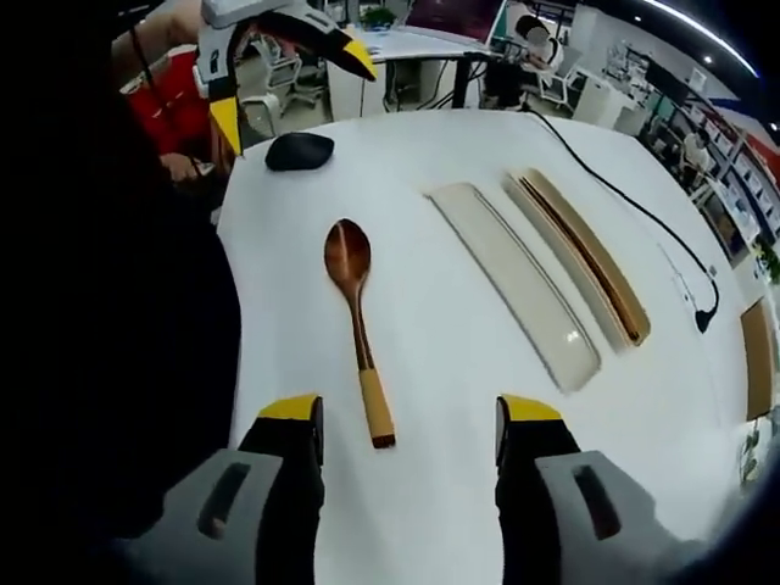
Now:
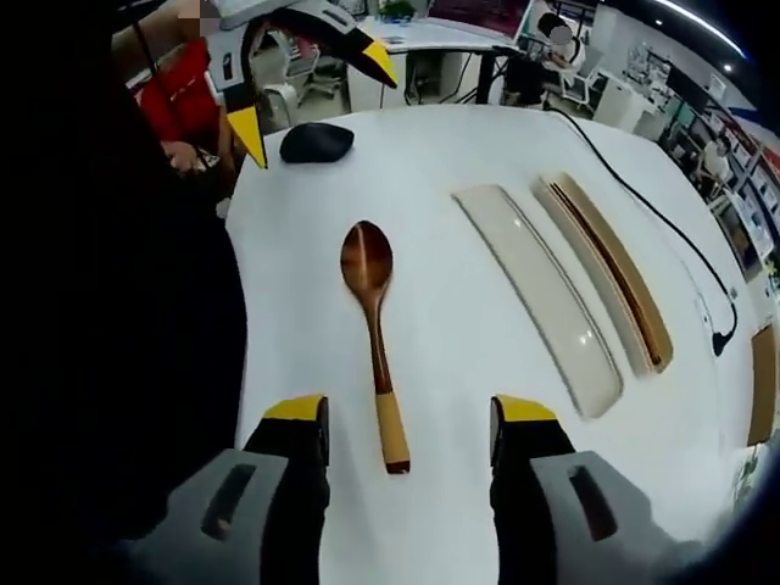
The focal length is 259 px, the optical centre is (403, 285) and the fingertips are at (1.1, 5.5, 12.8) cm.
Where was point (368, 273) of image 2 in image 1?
[349, 265]
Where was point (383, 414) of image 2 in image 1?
[366, 389]
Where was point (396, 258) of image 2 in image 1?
[374, 249]
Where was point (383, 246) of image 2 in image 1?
[361, 240]
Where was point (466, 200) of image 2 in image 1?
[439, 198]
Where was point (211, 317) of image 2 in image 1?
[207, 318]
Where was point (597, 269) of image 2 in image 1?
[568, 256]
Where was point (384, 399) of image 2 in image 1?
[366, 374]
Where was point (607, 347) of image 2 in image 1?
[582, 326]
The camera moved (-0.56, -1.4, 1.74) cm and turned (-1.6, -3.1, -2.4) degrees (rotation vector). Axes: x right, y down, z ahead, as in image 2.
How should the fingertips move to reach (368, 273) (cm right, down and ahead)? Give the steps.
In image 1: (349, 265)
Lens distortion: small
Without the rotation = (349, 265) rotated by (1.6, 3.1, 2.4) degrees = (364, 256)
Shift in y = 256 - 273 = -17 px
Pixels from centre = 256 - 285 = -29 px
Depth = (focal length * move down - pixels from centre * move ahead) / shift = (259 * (-1.4) - (-29) * 1.74) / (-17) = (-362.6 - (-50.46)) / (-17) = -312.14 / (-17) = 18.4 cm
Right of the camera = (x - centre x) * depth / focal length = (368 - 403) * 18.4 / 259 = -2.5 cm
Down from the camera = (y - centre y) * depth / focal length = (273 - 285) * 18.4 / 259 = -0.9 cm
Offset = (right, down, depth) - fingertips = (-2.5, -0.9, 18.4) - (1.1, 5.5, 12.8) = (-3.6, -6.4, 5.6) cm
Between the fingers? no
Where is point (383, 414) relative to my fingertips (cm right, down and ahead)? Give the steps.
In image 1: (366, 389)
Lens distortion: too large to triangulate
Depth ≈ 14.6 cm
Right of the camera ≈ -1.2 cm
Down from the camera ≈ 8.1 cm
Offset = (right, down, depth) - fingertips = (-1.2, 8.1, 14.6) - (1.1, 5.5, 12.8) = (-2.3, 2.6, 1.8) cm
Between the fingers? no
